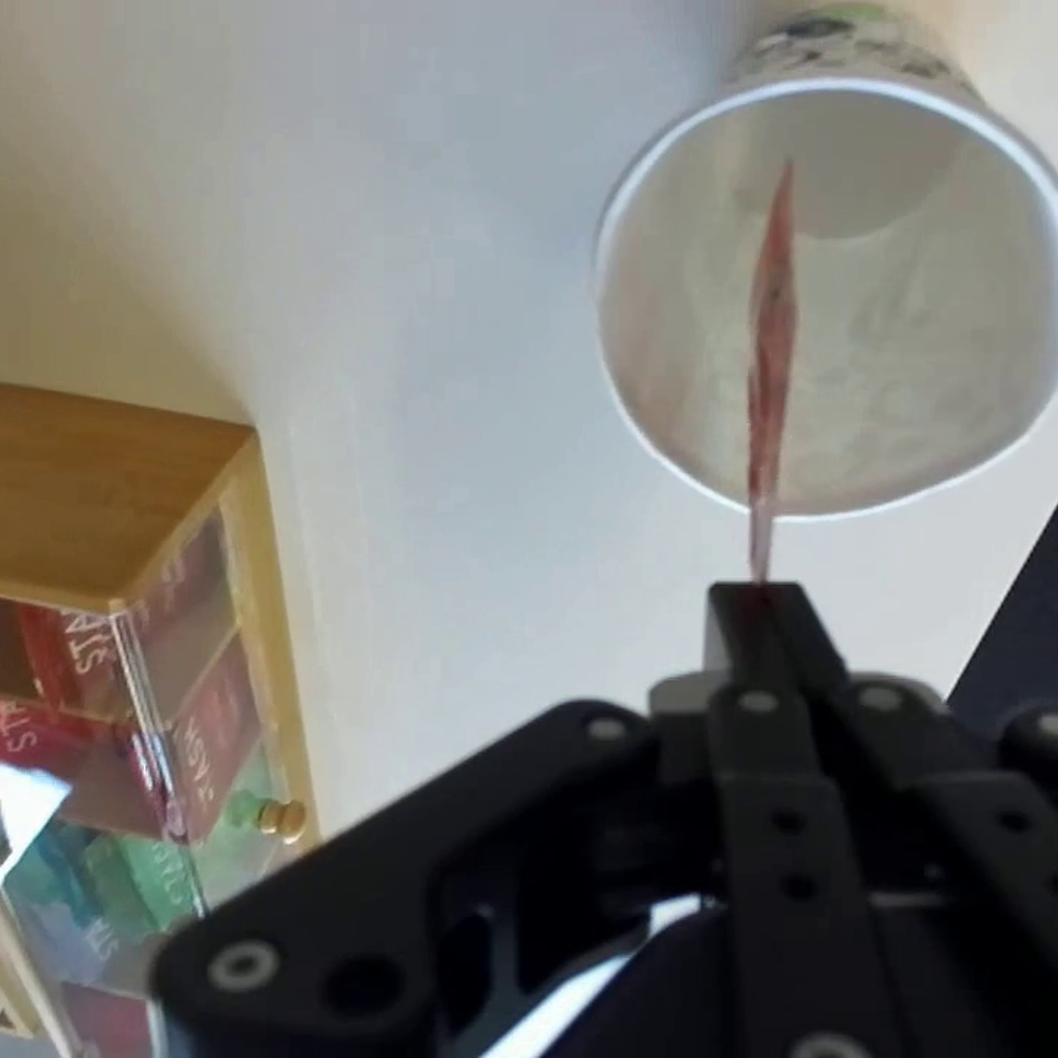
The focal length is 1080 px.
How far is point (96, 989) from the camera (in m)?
0.459
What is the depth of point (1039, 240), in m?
0.196
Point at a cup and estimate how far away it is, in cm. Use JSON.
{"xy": [939, 325], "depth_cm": 24.2}
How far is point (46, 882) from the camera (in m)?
0.414
